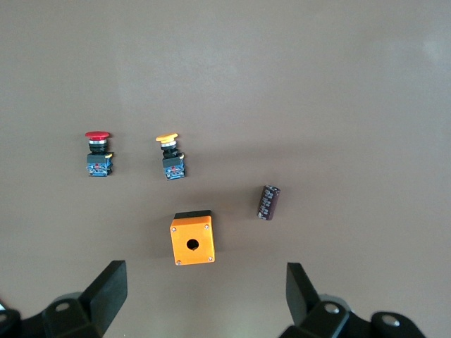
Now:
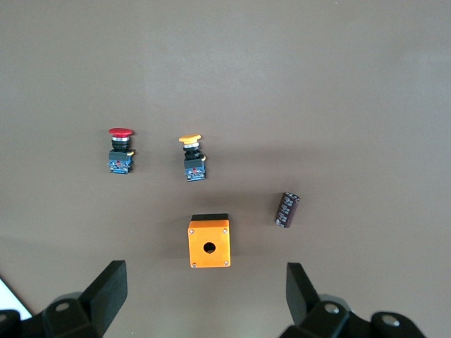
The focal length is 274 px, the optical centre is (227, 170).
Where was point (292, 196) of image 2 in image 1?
[272, 189]
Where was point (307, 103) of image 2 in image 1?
[281, 96]
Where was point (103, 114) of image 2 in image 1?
[79, 118]
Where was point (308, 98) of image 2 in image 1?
[281, 91]
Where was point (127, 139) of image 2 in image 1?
[104, 141]
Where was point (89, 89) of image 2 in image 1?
[63, 93]
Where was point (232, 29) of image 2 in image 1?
[201, 27]
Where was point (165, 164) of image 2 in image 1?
[145, 164]
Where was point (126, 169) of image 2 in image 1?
[105, 171]
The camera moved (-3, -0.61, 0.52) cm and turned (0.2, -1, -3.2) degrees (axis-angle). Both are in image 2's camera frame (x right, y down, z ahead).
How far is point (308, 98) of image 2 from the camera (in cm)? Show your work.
Match in image 1: (281, 91)
Lens distortion: small
Corrected for the turn = (281, 91) rotated by (-0.2, 1, 3.2) degrees = (290, 95)
Shift in x = 290 - 308 = -18 px
Pixels from centre = 290 - 227 = 63 px
Depth = (focal length · move right - pixels from centre · move ahead) / shift = (274 · (-3) - 63 · 0.52) / (-18) = (-822 - 32.76) / (-18) = -854.76 / (-18) = 47.5 cm
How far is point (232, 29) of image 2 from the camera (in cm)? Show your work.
Match in image 1: (201, 27)
Lens distortion: small
Corrected for the turn = (201, 27) rotated by (-0.2, 1, 3.2) degrees = (214, 27)
Shift in x = 214 - 232 = -18 px
Pixels from centre = 214 - 227 = -13 px
Depth = (focal length · move right - pixels from centre · move ahead) / shift = (274 · (-3) - (-13) · 0.52) / (-18) = (-822 - (-6.76)) / (-18) = -815.24 / (-18) = 45.3 cm
